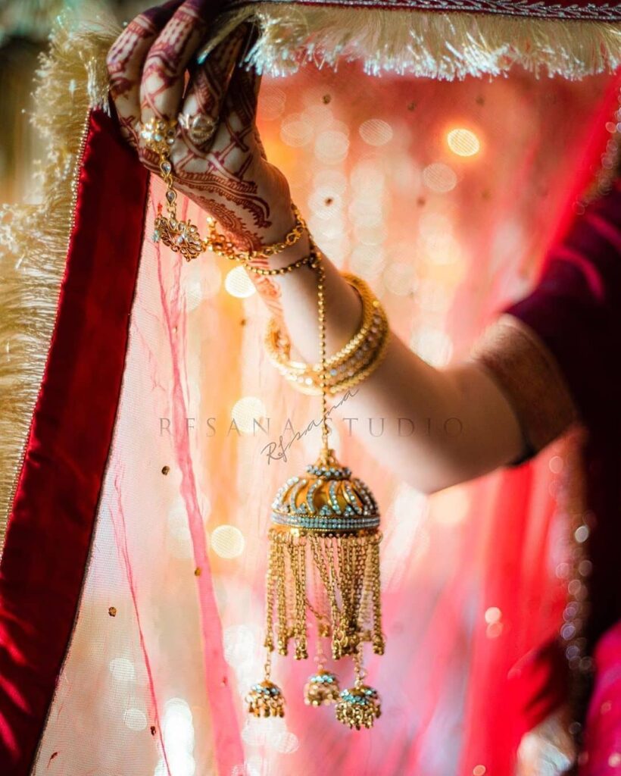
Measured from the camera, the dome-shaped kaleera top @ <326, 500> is 64.9 cm away.
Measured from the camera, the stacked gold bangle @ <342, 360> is 67.1 cm away.
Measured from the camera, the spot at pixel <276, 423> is 75.3 cm away.
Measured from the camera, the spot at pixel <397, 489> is 82.1 cm away.
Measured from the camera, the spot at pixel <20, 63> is 66.1 cm away.
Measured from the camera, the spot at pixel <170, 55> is 56.3 cm away.
